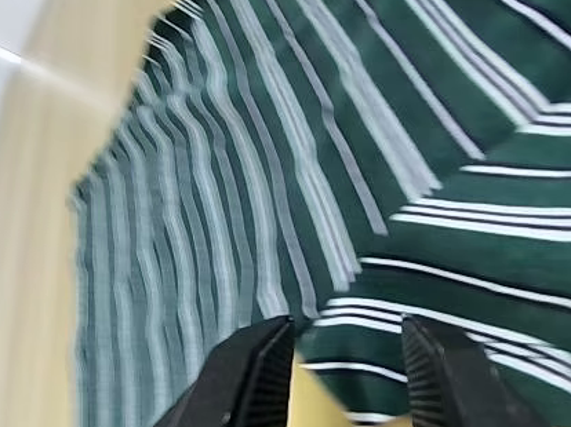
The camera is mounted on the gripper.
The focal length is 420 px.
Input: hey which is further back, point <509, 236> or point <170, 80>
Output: Point <170, 80>.
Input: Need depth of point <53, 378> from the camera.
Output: Roughly 31.5 centimeters.
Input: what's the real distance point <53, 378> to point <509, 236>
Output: Roughly 33.2 centimeters.
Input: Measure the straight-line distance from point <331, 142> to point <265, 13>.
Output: Roughly 11.3 centimeters.
